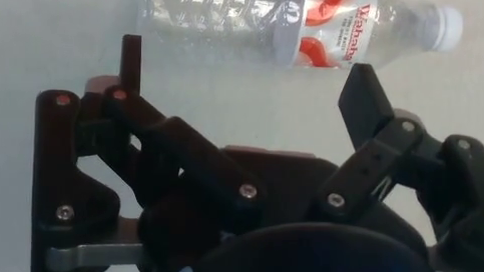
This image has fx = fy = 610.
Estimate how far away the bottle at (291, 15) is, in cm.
42.2
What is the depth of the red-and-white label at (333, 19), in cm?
41.8
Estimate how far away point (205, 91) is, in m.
0.49
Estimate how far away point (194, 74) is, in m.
0.48
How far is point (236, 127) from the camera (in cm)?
51.6
